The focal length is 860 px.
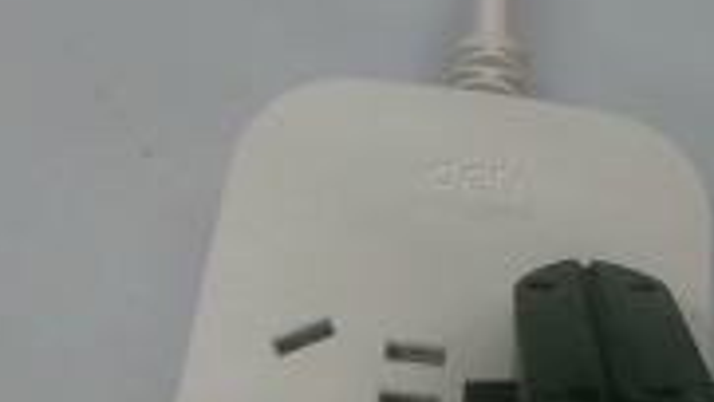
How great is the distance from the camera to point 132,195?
0.15m

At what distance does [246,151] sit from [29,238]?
1.98 inches

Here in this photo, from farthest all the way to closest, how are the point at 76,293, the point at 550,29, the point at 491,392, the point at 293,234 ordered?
the point at 550,29 > the point at 76,293 > the point at 293,234 > the point at 491,392

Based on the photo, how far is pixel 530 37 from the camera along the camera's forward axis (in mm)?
167

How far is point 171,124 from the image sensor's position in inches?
6.32

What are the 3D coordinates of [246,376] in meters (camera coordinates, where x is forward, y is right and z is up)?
(0.108, -0.013, -0.022)

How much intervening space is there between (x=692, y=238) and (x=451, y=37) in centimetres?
6.9

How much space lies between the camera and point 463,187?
0.12 m

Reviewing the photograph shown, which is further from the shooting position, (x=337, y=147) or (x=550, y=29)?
(x=550, y=29)

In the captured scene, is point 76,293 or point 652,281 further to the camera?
point 76,293

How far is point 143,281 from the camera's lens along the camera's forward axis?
14.8 centimetres

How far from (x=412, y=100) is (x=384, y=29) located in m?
0.05

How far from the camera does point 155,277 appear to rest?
148 mm

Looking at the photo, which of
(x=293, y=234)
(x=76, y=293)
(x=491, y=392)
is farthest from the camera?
(x=76, y=293)

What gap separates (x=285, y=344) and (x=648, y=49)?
0.326 feet

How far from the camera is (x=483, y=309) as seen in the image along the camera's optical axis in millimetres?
111

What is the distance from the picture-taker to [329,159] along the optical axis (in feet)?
0.40

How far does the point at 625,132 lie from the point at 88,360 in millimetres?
91

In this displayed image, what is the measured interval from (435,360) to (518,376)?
1.22 inches

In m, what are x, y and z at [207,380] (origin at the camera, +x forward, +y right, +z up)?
(0.109, -0.018, -0.022)

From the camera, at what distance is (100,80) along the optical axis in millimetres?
165

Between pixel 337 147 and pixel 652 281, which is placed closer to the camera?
pixel 652 281

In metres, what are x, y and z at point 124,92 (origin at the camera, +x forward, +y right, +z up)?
(0.163, -0.040, 0.019)
